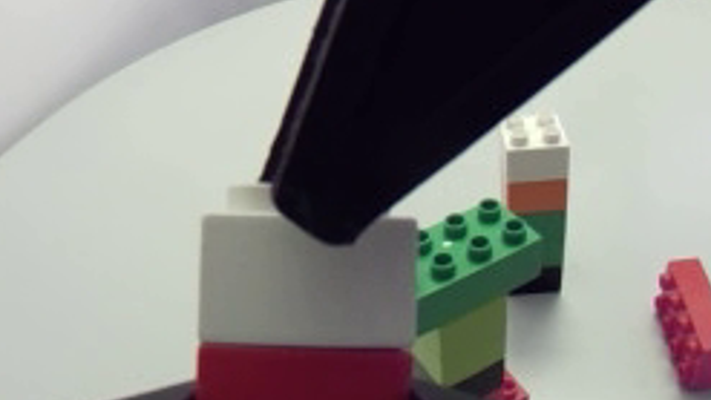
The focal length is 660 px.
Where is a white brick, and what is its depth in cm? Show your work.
Pixel: (300, 292)
Opposite edges: (204, 264), (414, 272)
Size in the image = √((414 - 204)² + (272 - 264)²) = 210 px
Real size ≈ 3.1 cm
Depth = focal length × real size / size in the image = 660 × 3.1 / 210 = 9.7 cm
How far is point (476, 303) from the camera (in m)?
0.230
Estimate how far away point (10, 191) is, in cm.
56.3
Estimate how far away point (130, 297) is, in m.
0.410
